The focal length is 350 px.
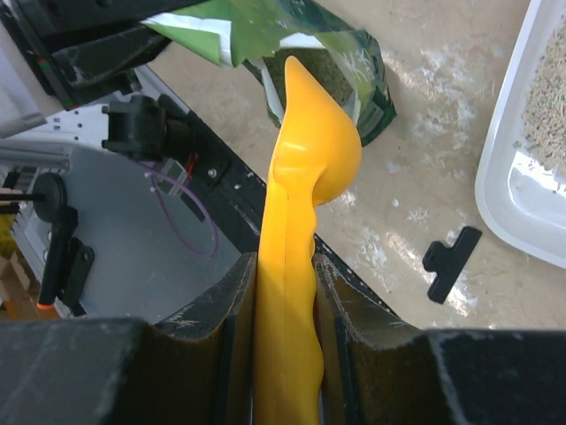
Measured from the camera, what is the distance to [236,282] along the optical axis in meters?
0.105

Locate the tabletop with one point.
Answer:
[442,115]

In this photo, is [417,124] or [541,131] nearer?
[541,131]

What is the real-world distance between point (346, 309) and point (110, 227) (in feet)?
2.376

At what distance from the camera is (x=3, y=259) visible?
2168 mm

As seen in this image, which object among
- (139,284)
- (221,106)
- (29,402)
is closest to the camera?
(29,402)

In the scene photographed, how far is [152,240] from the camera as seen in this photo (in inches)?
25.60

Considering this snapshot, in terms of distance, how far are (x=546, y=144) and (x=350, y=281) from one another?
0.277 meters

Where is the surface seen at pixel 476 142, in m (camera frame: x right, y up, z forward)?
(0.218, 0.088, 0.404)

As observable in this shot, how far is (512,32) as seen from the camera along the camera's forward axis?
382 millimetres

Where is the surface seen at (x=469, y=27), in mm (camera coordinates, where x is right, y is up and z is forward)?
(209, 222, 401)

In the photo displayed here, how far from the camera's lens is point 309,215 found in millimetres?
144

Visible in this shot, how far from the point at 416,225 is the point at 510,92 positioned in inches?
7.05

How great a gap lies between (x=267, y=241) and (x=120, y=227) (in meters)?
0.645

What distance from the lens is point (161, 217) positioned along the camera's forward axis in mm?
636

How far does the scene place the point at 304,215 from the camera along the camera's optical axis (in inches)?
5.64

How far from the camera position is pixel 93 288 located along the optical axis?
2.429 ft

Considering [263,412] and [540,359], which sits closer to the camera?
[540,359]
